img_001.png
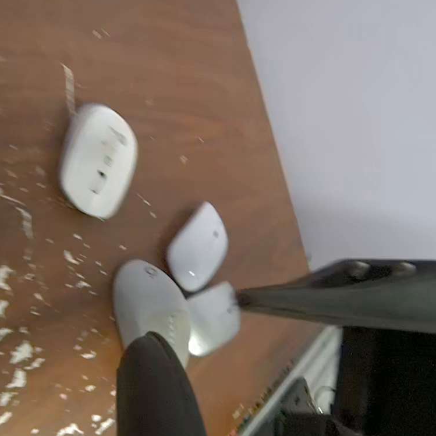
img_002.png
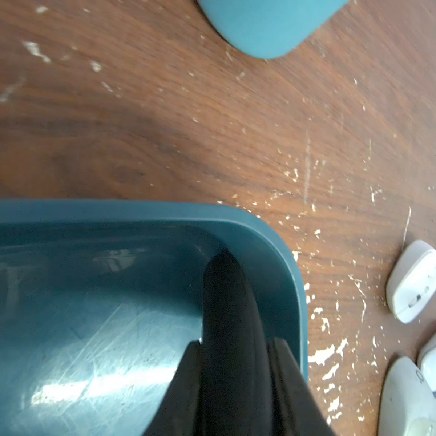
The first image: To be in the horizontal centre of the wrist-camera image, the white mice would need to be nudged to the right.
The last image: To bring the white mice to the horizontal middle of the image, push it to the left.
